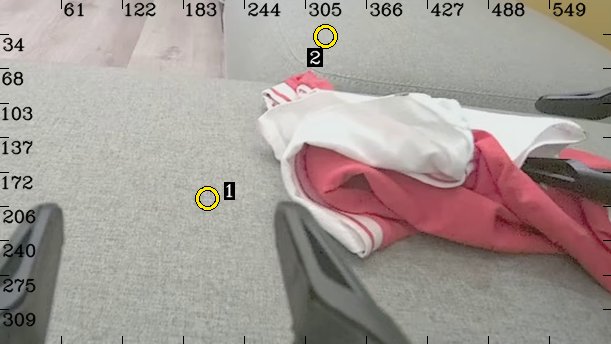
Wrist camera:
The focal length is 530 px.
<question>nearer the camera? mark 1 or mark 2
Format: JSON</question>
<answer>{"answer": "mark 1"}</answer>
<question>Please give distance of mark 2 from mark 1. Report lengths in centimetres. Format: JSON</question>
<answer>{"answer_cm": 49.0}</answer>
